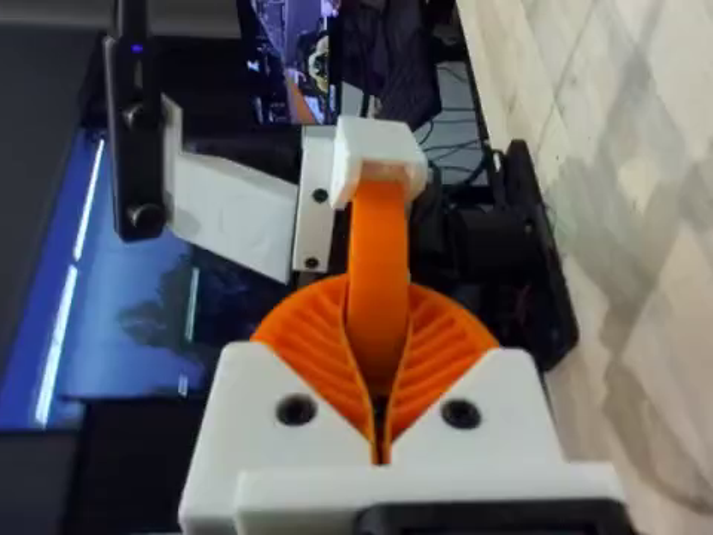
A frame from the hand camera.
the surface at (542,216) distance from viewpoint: 44 cm
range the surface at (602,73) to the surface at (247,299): 240 cm
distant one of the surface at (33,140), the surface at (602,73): The surface at (33,140)
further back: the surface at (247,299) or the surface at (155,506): The surface at (247,299)
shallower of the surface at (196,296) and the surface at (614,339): The surface at (614,339)
